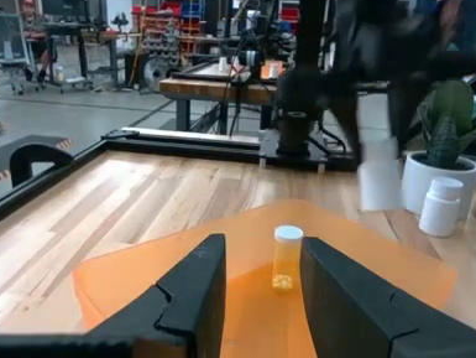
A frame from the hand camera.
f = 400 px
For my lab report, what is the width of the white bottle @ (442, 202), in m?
Just about 0.042 m.
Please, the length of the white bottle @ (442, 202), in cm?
Estimated 7.8 cm.
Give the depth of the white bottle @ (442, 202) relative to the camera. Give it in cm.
That's 51.4 cm.
